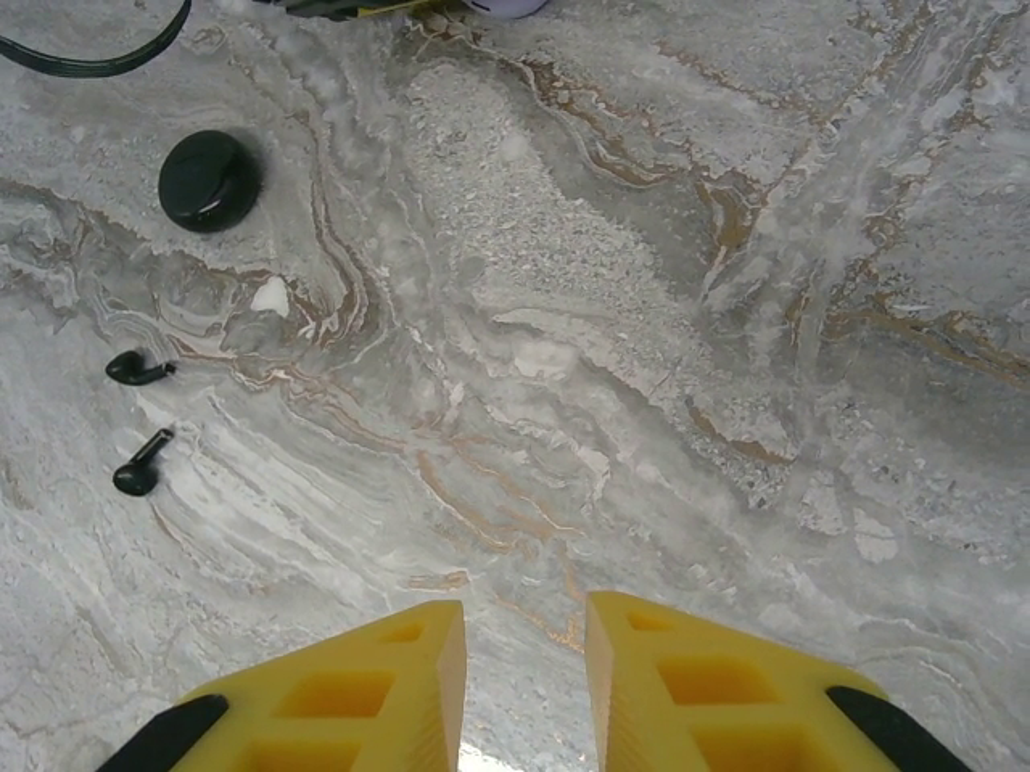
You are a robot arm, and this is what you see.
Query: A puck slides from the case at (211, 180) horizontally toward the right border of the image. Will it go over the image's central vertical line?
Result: yes
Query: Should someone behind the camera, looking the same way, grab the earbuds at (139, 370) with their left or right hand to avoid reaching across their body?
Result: left
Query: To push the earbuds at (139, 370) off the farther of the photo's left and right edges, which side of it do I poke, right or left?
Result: left
